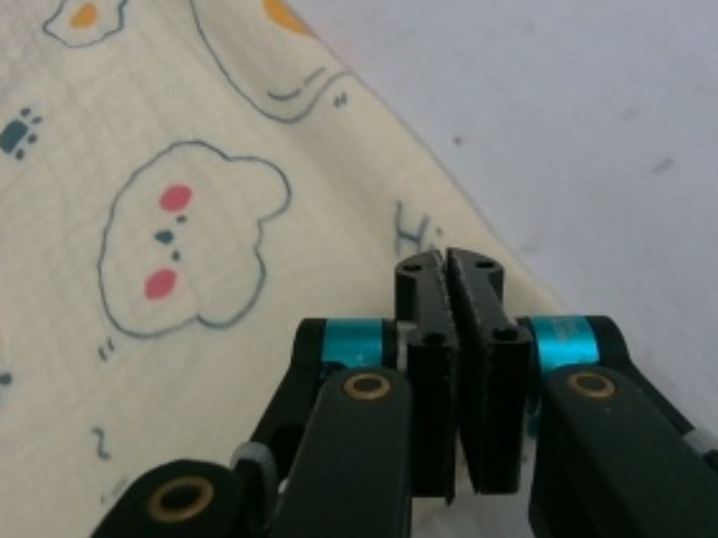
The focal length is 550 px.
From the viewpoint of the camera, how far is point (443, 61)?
5.43 inches

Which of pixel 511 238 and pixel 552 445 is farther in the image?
pixel 511 238

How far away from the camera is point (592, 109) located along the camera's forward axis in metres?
0.121

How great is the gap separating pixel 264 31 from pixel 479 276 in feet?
0.365

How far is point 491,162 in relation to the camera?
123mm

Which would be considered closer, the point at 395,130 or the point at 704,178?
the point at 704,178

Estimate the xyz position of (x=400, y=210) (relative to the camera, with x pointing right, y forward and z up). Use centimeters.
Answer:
(1.0, 12.5, 1.3)

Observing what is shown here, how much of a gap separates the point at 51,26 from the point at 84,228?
89mm

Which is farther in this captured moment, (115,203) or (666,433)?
(115,203)

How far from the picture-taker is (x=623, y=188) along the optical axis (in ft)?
0.366

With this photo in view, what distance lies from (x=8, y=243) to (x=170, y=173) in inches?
2.05

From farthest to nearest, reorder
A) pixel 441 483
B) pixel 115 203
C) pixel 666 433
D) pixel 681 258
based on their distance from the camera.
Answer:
pixel 115 203, pixel 681 258, pixel 441 483, pixel 666 433

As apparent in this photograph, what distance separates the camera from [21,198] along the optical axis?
0.164m

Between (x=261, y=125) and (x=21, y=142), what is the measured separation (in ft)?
0.271

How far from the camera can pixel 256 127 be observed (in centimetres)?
14.8

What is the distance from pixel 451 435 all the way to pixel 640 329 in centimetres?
4.7

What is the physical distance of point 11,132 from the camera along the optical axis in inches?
6.99

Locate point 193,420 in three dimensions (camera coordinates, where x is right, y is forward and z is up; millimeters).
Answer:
(-36, 121, -33)

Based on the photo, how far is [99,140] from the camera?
0.164 metres

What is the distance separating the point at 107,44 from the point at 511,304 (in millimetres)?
155

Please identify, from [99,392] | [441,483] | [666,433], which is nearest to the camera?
[666,433]

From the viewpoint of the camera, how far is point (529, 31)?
134mm

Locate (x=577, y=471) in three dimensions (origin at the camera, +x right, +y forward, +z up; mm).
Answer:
(25, 60, -23)
